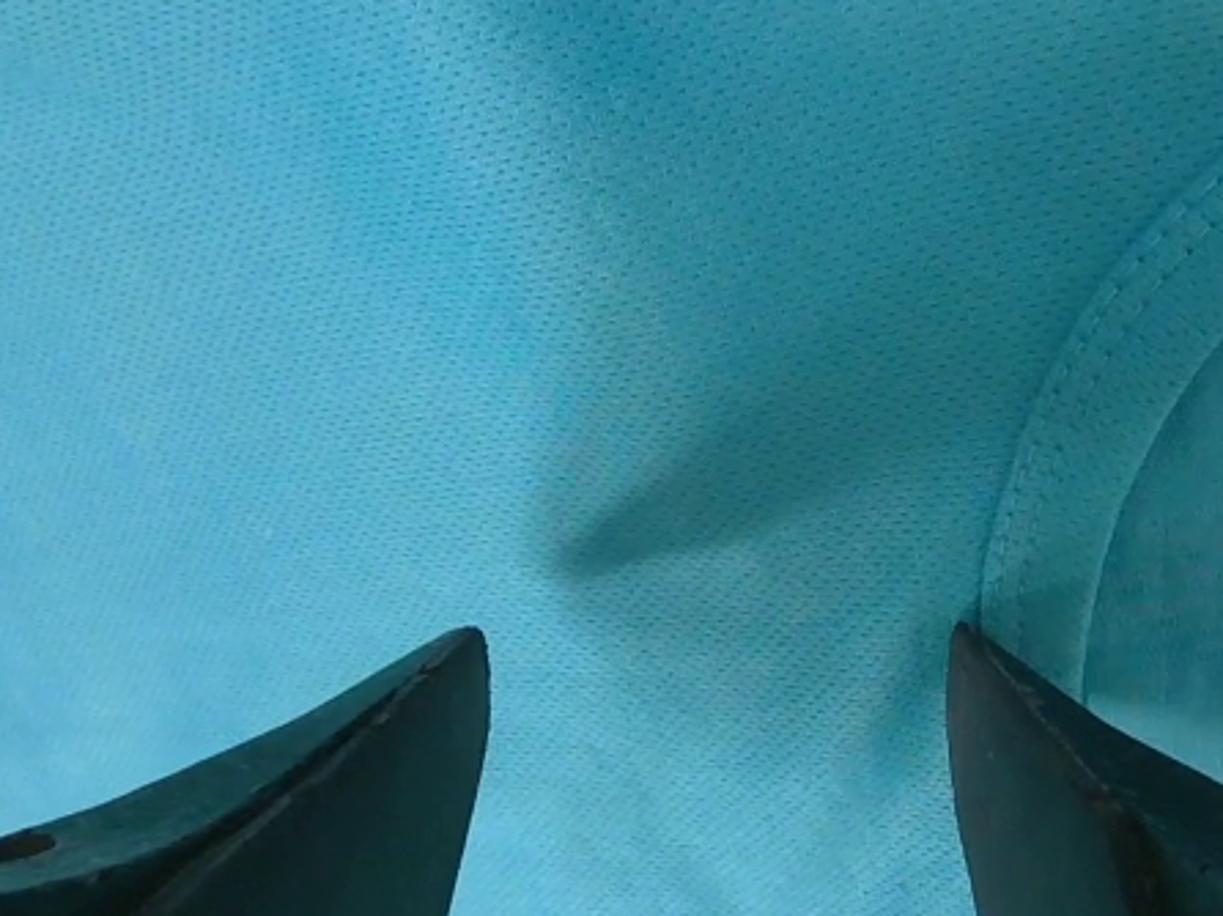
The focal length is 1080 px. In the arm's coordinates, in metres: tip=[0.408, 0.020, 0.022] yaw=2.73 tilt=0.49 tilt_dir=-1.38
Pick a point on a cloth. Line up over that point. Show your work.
Cloth: pixel (703, 283)
Spot straight below the gripper: (731, 624)
Error right in the image ≈ -0.003 m
Error up in the image ≈ 0.050 m
Image right, in the arm's axes = (cos(yaw), sin(yaw)) = (cos(2.73), sin(2.73)) = (-0.916, 0.400)
Image up, in the arm's axes = (-sin(yaw), cos(yaw)) = (-0.400, -0.916)
Move = error right × image right + error up × image up = -0.003 × (-0.916, 0.400) + 0.050 × (-0.400, -0.916) = (-0.017, -0.047) m
New position = tip + move = (0.408, 0.020) + (-0.017, -0.047) = (0.391, -0.027) m
Length of the move = √((-0.017)² + (-0.047)²) = 0.050 m
Lined up already (within 0.02 m)? 0.050 ≥ 0.02, so no
